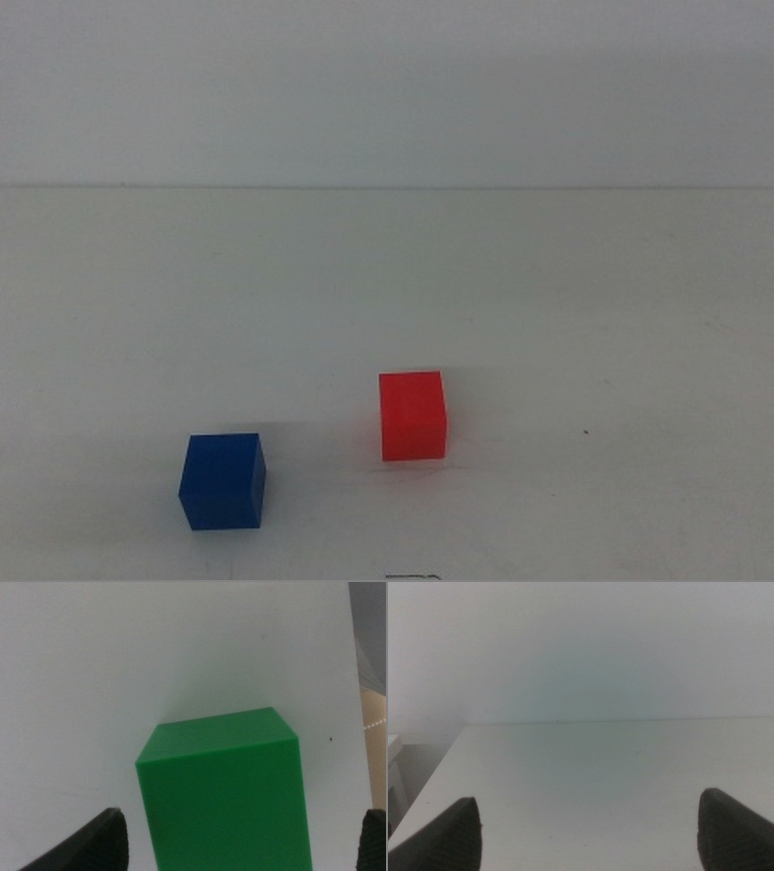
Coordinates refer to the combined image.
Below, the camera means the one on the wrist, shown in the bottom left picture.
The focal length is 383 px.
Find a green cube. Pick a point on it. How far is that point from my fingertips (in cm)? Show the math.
Where the fingertips would meet: at (245, 836), depth ≈ 11.9 cm
Green cube: at (223, 797), depth ≈ 11.8 cm
Forward = object depth − fingertip depth = 11.8 − 11.9 = -0.1 cm
Right of the fingertips ≈ -0.7 cm
Down from the fingertips ≈ -1.2 cm
Total distance = √(forward² + right² + down²) = √((-0.1)² + (-0.7)² + (-1.2)²) = 1.4 cm
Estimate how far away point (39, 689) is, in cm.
16.0
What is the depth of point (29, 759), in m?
0.167
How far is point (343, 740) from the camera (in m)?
0.173
